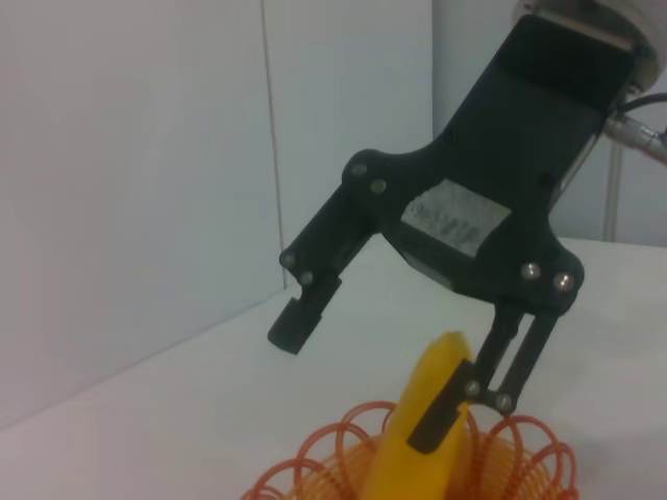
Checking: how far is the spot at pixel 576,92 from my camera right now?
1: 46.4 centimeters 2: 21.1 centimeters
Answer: 2: 21.1 centimeters
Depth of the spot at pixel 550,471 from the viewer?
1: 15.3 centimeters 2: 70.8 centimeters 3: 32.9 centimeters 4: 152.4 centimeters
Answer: 3: 32.9 centimeters
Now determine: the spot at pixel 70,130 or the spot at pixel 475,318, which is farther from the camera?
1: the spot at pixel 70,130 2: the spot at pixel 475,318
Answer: 2: the spot at pixel 475,318
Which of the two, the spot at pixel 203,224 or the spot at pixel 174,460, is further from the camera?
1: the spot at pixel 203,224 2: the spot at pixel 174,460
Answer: 1: the spot at pixel 203,224
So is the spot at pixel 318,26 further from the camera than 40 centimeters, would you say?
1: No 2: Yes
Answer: 2: Yes
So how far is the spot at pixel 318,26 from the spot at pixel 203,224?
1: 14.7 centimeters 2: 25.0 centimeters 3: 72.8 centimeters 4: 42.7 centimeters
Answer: 2: 25.0 centimeters
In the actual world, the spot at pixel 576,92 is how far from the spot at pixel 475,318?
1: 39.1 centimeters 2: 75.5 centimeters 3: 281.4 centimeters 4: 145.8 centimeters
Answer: 1: 39.1 centimeters
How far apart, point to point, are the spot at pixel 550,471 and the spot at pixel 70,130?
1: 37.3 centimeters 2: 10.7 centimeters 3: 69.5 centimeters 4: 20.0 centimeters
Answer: 1: 37.3 centimeters
